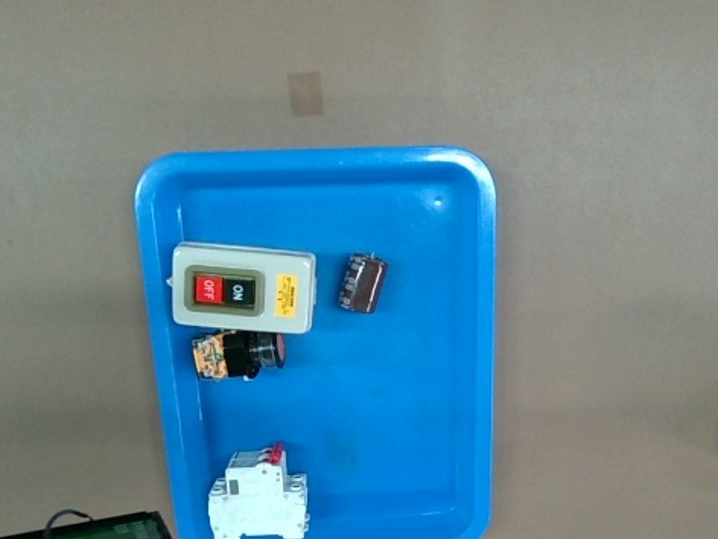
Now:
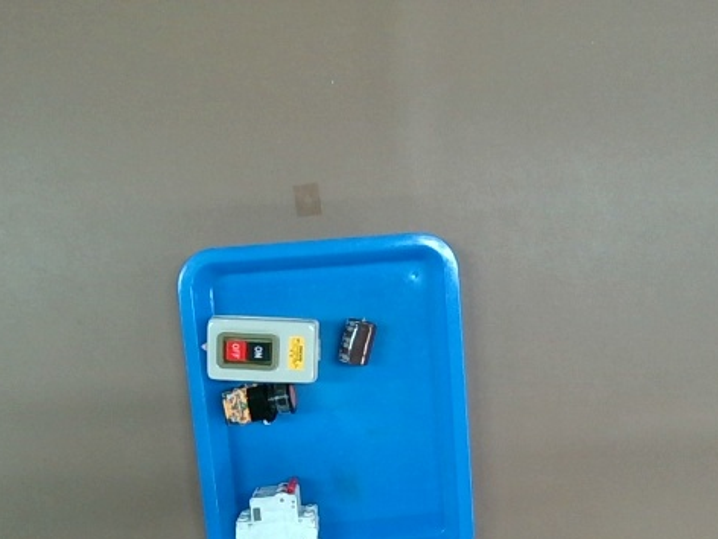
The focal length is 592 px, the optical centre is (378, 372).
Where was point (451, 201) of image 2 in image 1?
[490, 106]
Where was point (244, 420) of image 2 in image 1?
[219, 375]
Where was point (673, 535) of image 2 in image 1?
[712, 521]
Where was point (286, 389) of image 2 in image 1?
[273, 338]
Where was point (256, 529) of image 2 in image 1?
[233, 503]
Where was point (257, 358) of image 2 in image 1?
[237, 300]
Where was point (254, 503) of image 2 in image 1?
[231, 474]
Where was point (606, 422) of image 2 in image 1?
[653, 392]
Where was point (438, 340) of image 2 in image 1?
[463, 285]
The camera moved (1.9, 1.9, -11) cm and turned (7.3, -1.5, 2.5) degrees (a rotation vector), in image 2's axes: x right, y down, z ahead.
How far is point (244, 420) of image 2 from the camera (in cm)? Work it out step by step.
Same point in image 1: (219, 375)
Lens distortion: small
Corrected for the turn = (219, 375) rotated by (-7.3, 1.5, -2.5) degrees = (236, 457)
Parallax in y = 457 − 420 = 37 px
Pixels from centre = 457 − 372 = 85 px
Depth = (focal length × move down − pixels from centre × move ahead) ÷ parallax = (592 × 1.9 − 85 × (-11)) ÷ 37 = (1124.8 − (-935)) ÷ 37 = 2059.8 ÷ 37 = 55.7 cm
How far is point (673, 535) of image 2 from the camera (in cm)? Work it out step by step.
Same point in image 1: (712, 521)
Lens distortion: small
Corrected for the turn = (712, 521) rotated by (-7.3, 1.5, -2.5) degrees = (755, 591)
Parallax in x = 755 − 673 = 82 px
Pixels from centre = 755 − 378 = 377 px
Depth = (focal length × move right − pixels from centre × move ahead) ÷ parallax = (592 × 1.9 − 377 × (-11)) ÷ 82 = (1124.8 − (-4147)) ÷ 82 = 5271.8 ÷ 82 = 64.3 cm
